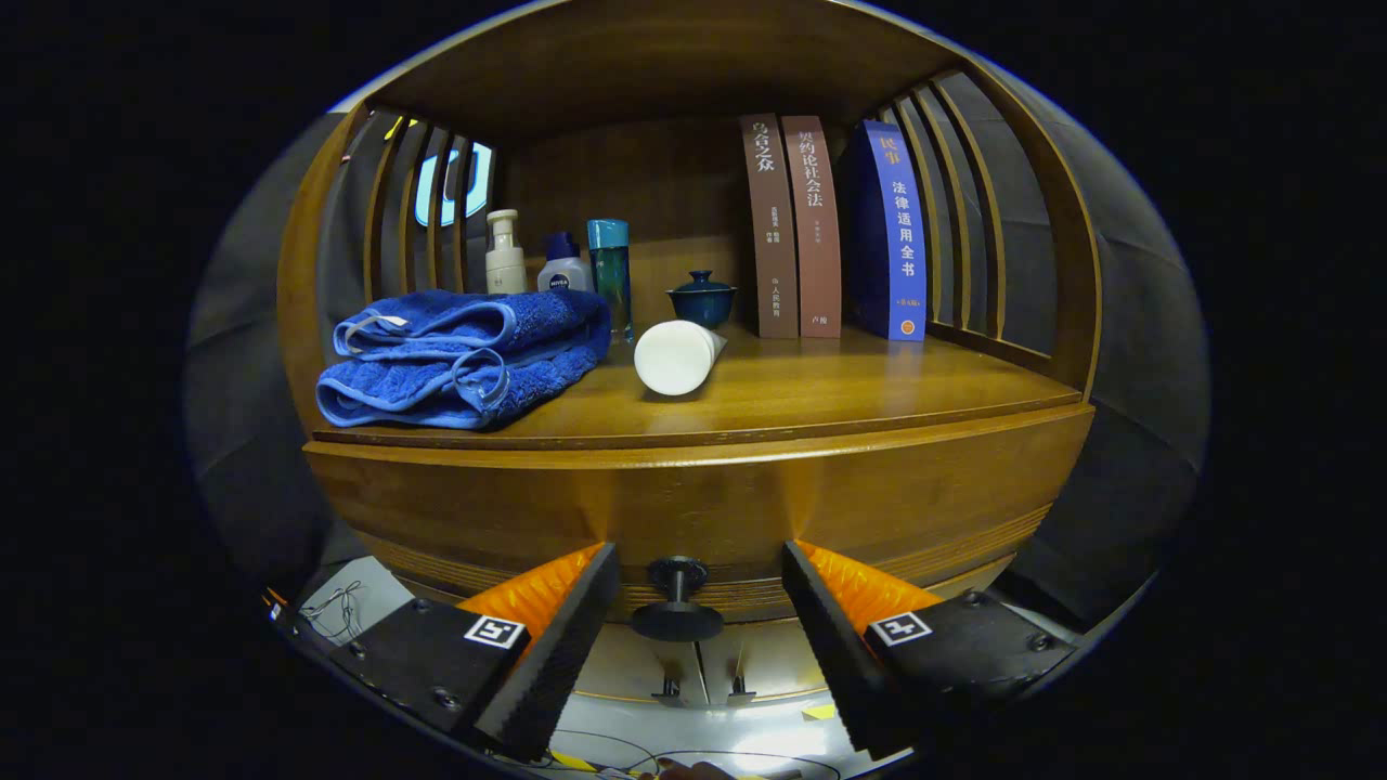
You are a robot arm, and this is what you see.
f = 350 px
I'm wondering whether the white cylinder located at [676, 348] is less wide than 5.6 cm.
Yes.
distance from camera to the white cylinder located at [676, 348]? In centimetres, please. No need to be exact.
Approximately 16 cm.
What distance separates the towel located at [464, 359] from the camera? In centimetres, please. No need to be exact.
The depth is 13 cm.
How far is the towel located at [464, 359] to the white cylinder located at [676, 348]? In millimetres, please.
~95 mm
